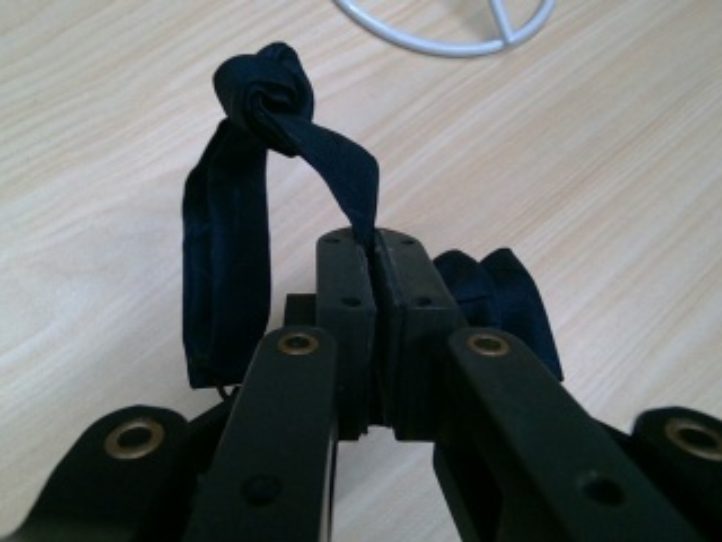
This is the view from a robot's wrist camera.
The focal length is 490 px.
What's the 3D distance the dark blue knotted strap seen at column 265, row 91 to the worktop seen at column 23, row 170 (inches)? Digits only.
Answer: 5.5
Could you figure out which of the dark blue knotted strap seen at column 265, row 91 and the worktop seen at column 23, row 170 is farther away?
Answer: worktop
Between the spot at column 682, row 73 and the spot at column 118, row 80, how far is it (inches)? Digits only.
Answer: 11.4
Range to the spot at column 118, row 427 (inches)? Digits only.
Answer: 2.4
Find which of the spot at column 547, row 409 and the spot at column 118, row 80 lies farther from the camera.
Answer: spot at column 118, row 80
